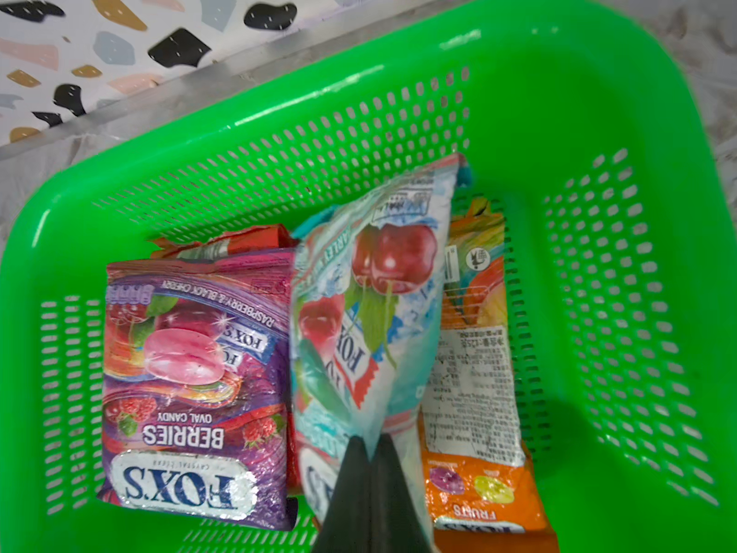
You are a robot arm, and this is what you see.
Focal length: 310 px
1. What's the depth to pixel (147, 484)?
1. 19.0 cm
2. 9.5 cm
1
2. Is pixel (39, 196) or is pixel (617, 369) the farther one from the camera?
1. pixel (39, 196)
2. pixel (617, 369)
1
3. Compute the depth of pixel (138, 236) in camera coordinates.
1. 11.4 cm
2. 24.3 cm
2
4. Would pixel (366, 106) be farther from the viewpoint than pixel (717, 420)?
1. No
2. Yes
2
